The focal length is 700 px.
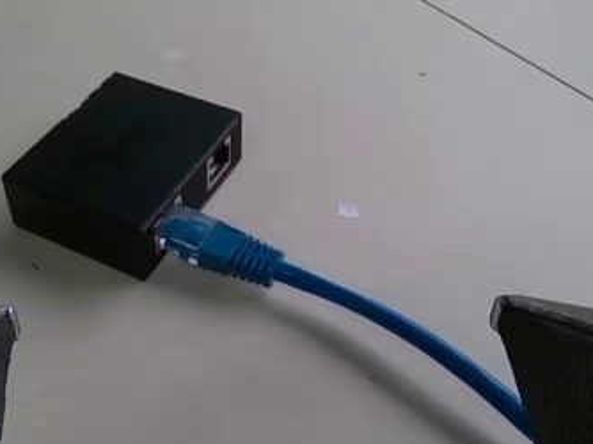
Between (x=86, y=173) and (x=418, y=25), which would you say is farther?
(x=418, y=25)

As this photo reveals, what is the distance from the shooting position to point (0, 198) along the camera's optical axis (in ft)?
0.663

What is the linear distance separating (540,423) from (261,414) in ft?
0.245

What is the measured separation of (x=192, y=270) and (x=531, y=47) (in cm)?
16.9

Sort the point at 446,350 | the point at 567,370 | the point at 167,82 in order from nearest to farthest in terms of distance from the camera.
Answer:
the point at 567,370, the point at 446,350, the point at 167,82

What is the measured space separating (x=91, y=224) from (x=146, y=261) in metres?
0.017

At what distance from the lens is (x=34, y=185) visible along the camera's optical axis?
18.0 cm

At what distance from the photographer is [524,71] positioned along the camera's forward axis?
269 millimetres

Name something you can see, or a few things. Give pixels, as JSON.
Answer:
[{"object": "blue Ethernet cable", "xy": [380, 317]}]

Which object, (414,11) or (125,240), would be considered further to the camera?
(414,11)

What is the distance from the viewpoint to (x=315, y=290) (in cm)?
17.6

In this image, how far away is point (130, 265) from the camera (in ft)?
0.590

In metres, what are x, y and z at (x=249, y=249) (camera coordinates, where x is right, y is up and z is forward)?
(-0.012, -0.007, 0.177)

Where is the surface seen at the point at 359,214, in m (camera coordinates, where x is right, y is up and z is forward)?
(0.017, 0.002, 0.208)

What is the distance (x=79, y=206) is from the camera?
176 mm

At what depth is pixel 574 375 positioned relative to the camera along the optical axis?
0.283 ft

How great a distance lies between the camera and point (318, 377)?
0.164 metres

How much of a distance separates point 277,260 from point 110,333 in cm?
4.6
